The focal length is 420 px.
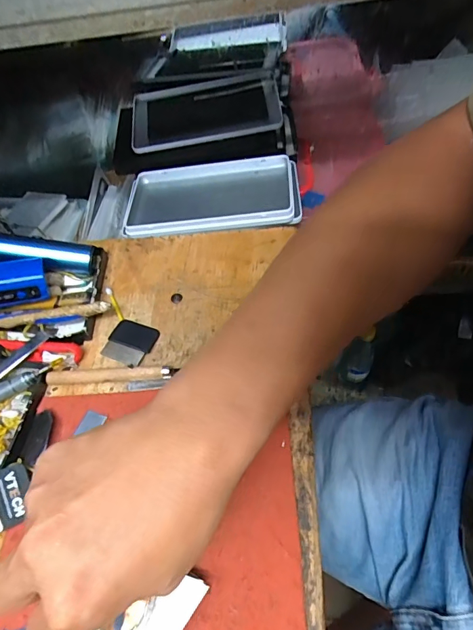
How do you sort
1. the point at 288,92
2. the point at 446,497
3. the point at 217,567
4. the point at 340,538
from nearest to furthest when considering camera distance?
1. the point at 217,567
2. the point at 446,497
3. the point at 340,538
4. the point at 288,92

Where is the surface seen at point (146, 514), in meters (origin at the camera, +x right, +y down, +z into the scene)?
(-0.038, 0.085, 0.180)

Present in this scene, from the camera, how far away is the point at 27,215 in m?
0.577

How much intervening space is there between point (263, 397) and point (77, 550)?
10.1 cm

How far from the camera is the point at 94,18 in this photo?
27.2cm

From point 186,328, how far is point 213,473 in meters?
0.191

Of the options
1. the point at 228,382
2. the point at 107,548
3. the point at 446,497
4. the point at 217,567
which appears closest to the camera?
the point at 107,548

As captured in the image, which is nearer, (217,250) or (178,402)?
(178,402)

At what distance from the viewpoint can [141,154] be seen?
0.486m

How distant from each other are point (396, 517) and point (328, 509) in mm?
68

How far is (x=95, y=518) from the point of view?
0.178 m

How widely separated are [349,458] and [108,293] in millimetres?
303

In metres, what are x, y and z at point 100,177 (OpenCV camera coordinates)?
(-0.194, -0.197, 0.601)

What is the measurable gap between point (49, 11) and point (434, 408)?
0.493 metres

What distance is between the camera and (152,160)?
0.491m

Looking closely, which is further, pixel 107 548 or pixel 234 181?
pixel 234 181

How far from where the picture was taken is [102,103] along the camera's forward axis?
71.9cm

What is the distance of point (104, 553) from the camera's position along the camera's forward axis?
172mm

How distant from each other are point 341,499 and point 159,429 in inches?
12.50

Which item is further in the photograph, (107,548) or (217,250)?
(217,250)

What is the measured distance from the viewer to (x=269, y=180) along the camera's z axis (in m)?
0.479

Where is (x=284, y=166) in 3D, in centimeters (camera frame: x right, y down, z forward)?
(5.4, -16.5, 46.7)

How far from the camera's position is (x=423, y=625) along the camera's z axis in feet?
1.183
